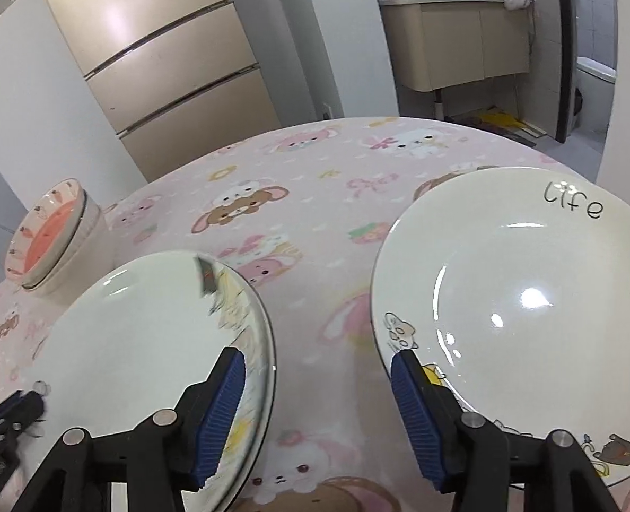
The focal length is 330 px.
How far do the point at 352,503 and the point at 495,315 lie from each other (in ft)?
0.406

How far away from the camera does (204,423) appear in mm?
74

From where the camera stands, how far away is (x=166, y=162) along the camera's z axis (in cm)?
101.1

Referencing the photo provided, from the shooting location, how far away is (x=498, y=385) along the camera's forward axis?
0.134 metres

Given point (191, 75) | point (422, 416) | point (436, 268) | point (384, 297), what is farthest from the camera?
point (191, 75)

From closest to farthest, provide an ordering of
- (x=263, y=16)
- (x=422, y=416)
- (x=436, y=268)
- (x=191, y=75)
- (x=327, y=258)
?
(x=422, y=416), (x=436, y=268), (x=327, y=258), (x=191, y=75), (x=263, y=16)

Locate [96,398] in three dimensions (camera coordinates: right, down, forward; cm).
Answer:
(-15.5, 9.9, 17.6)

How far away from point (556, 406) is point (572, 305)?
0.064m

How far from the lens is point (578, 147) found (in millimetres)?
1331

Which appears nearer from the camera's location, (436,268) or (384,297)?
(384,297)

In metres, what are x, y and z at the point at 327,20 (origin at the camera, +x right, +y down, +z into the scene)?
(0.046, -0.820, 0.917)

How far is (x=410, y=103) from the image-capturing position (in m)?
1.636

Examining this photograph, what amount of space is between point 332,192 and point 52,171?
175.7cm

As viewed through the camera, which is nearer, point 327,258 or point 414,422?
point 414,422

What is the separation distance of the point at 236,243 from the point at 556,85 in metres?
1.874

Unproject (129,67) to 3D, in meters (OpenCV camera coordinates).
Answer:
(-0.570, -0.590, 0.762)

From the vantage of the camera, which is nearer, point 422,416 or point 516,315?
point 422,416

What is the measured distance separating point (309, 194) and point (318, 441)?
8.17 inches

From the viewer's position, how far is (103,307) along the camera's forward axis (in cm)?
21.2

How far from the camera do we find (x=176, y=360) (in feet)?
0.614

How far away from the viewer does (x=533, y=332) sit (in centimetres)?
14.5

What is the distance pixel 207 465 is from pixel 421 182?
25.2cm

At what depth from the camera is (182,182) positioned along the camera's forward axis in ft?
1.289
